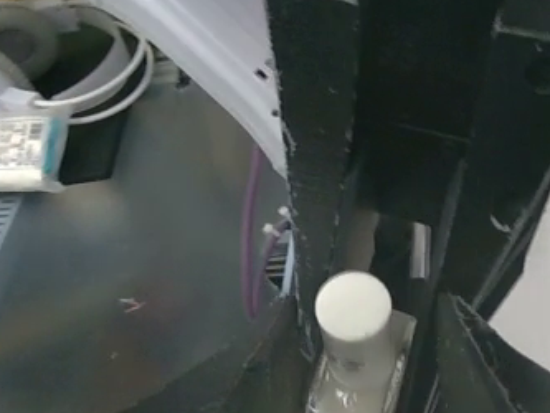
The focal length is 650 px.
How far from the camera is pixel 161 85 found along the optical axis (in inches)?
31.74

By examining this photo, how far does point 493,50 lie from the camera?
0.12 metres

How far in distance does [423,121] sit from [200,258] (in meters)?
0.48

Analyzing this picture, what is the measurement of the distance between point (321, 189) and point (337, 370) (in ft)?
0.14

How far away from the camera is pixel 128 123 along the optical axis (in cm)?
78.1

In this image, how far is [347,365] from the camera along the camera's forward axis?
0.454 feet

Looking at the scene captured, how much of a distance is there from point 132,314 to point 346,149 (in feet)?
1.66

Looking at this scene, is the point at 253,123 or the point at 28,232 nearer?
the point at 253,123

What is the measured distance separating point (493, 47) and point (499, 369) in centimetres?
6.0

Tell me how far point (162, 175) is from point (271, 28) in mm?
585

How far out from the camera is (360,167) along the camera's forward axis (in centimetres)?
15.9

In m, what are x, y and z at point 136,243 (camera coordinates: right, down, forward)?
(-0.136, 0.038, 0.668)

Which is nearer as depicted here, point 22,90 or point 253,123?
point 253,123

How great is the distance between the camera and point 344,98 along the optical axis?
13.9 centimetres

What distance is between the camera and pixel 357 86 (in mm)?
138

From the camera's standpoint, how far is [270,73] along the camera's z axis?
0.43 metres

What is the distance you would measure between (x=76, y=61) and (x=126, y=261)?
0.988 ft

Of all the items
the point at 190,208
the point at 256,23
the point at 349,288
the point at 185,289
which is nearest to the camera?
the point at 349,288

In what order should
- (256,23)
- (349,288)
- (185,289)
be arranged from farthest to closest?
(185,289), (256,23), (349,288)

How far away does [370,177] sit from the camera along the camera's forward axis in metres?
0.17

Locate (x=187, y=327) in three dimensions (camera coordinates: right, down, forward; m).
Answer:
(-0.076, 0.108, 0.585)

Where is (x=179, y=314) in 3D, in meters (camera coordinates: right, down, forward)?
(-0.085, 0.098, 0.597)

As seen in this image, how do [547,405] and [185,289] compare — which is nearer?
[547,405]
